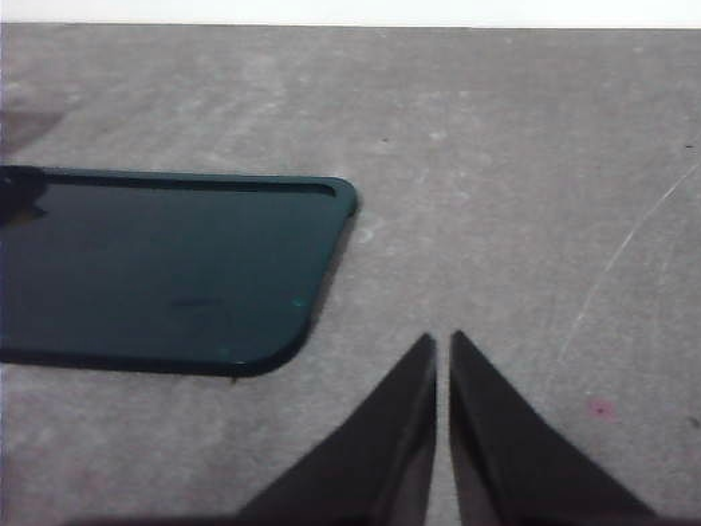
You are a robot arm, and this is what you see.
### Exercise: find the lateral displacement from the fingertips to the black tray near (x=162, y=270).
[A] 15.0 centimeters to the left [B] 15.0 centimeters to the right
[A]

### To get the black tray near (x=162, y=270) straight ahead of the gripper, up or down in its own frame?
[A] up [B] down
[B]

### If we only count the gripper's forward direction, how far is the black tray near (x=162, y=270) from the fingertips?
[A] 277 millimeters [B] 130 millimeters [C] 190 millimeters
[C]

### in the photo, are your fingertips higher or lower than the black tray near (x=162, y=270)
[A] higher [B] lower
[B]

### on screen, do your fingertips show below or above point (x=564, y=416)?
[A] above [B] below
[A]

